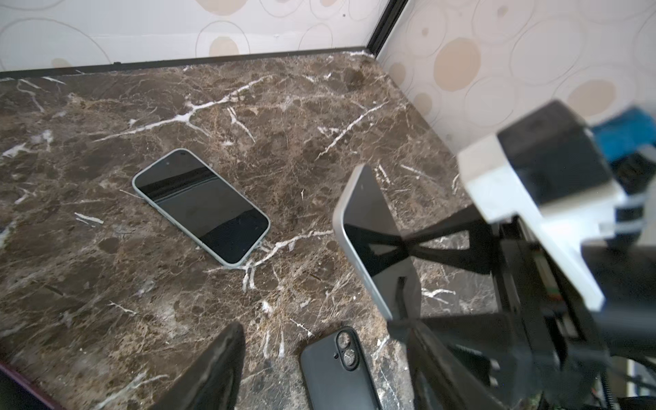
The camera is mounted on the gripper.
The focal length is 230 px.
Calculate the gripper-frame translation, excluding approach, that aligns the gripper with the black phone case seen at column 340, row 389. In centimetres, please. The move is 1.8 cm right and 19.5 cm down.
Please report the left/right offset of the pale-edged phone seen at column 183, row 188 from the gripper. In centimetres, please. Approximately 16.6 cm left.
From the camera, how far is the pale-edged phone seen at column 183, row 188 (centimetres)? 27.3 cm.
Say the depth of the black phone case. In centimetres, please. Approximately 25.2 cm.
